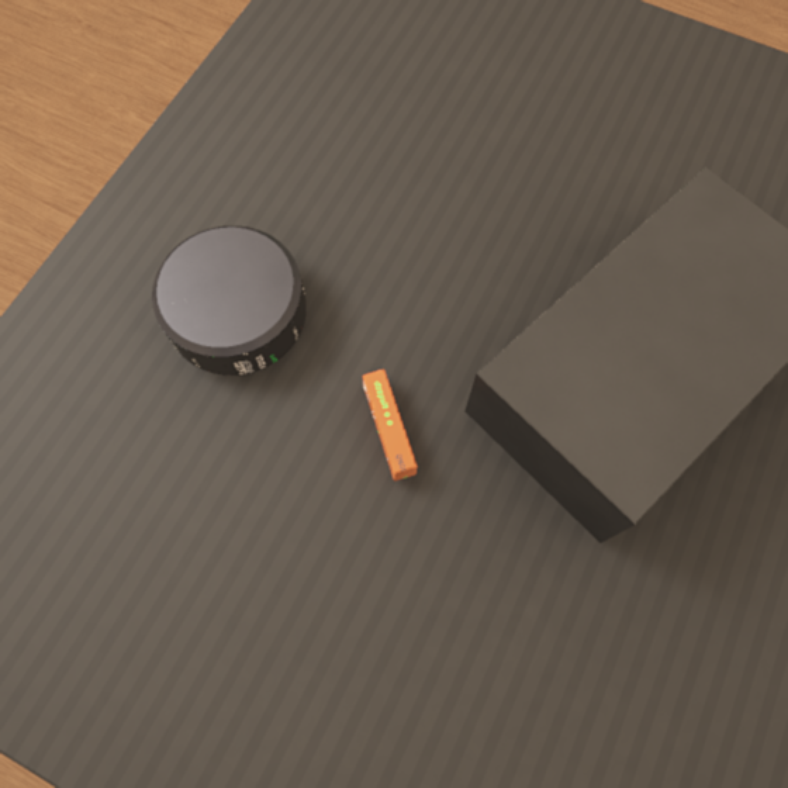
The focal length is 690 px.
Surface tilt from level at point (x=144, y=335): 0 deg
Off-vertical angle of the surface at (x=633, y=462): 90 deg
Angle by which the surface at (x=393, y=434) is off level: 0 deg
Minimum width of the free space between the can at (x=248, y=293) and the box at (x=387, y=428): 1.9 inches
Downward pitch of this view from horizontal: 69 deg
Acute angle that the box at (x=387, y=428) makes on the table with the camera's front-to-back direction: 18 deg
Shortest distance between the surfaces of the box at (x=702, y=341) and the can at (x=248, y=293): 4.3 inches
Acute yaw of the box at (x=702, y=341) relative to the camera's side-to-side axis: 43 deg
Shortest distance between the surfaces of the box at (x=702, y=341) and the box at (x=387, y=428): 1.5 inches
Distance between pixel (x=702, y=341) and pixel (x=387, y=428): 6.7 inches
